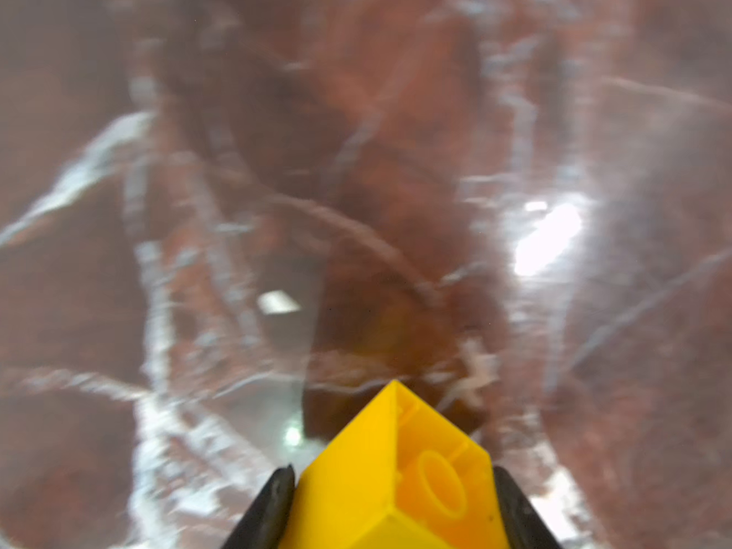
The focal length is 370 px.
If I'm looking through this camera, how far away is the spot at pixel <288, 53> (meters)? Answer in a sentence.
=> The distance between the lens and the spot at pixel <288, 53> is 0.072 meters.
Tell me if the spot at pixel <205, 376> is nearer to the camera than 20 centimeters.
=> Yes.
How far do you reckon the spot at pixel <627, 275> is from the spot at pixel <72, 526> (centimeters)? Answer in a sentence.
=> The estimated distance from the spot at pixel <72, 526> to the spot at pixel <627, 275> is 18.1 centimeters.
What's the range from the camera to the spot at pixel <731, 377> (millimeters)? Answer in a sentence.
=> From the lens, the spot at pixel <731, 377> is about 85 millimeters away.
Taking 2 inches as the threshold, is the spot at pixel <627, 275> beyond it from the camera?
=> Yes.
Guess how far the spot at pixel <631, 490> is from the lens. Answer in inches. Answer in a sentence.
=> The spot at pixel <631, 490> has a depth from the camera of 3.9 inches.
